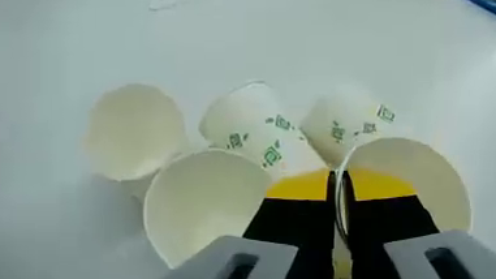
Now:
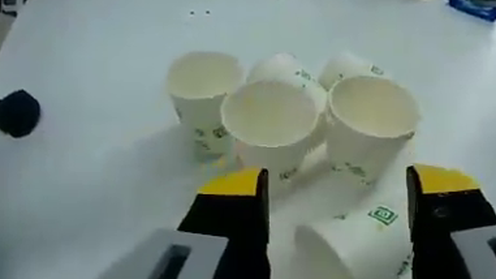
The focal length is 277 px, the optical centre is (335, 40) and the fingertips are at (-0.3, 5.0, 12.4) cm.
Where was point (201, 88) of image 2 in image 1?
[130, 146]
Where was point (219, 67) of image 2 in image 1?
[155, 109]
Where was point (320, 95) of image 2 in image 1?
[305, 157]
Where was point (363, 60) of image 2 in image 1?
[369, 95]
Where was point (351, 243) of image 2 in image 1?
out of view
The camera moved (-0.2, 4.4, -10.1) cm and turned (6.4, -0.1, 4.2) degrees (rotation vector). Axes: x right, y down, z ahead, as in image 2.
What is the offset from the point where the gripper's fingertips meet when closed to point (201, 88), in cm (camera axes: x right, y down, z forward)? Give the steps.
Same point in image 1: (130, 146)
Lens distortion: too large to triangulate
Estimated depth ≈ 21.6 cm
Right of the camera ≈ -11.6 cm
Down from the camera ≈ 4.1 cm
Offset = (right, down, depth) − fingertips = (-11.6, 4.1, 21.6) − (-0.3, 5.0, 12.4) = (-11.3, -0.9, 9.2) cm
Would the fingertips close on that exact spot? no
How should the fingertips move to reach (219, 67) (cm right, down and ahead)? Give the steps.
Same point in image 1: (155, 109)
Lens distortion: too large to triangulate
Estimated depth ≈ 23.7 cm
Right of the camera ≈ -10.7 cm
Down from the camera ≈ 2.4 cm
Offset = (right, down, depth) − fingertips = (-10.7, 2.4, 23.7) − (-0.3, 5.0, 12.4) = (-10.4, -2.6, 11.3) cm
Would the fingertips close on that exact spot? no
